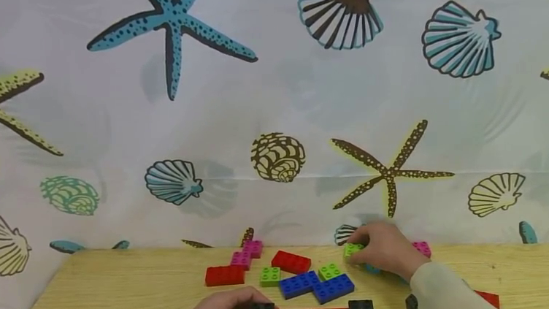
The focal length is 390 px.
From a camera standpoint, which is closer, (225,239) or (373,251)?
(373,251)

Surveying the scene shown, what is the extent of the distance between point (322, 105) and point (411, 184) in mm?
212

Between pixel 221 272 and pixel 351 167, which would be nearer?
pixel 351 167

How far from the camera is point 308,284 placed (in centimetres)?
62.1

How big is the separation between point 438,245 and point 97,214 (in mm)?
625

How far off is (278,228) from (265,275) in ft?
0.324

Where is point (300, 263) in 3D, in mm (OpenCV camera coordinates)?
(45, 213, 667)

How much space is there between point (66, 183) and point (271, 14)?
1.456ft

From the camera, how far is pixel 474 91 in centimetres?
50.7

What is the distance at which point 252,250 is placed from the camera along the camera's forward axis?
0.705m

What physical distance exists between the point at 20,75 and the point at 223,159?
0.896ft

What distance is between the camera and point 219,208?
0.680 m

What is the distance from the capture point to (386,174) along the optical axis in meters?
0.603

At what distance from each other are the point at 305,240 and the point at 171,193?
257mm

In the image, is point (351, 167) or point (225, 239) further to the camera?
point (225, 239)

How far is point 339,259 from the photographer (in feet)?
2.244

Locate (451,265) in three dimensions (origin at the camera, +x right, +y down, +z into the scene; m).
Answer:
(0.317, 0.220, 0.647)

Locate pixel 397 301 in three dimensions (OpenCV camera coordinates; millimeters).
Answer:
(198, 262, 583)

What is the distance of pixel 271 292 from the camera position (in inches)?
25.35

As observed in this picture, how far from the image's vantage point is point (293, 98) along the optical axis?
0.538 meters

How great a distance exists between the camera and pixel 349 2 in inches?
18.13
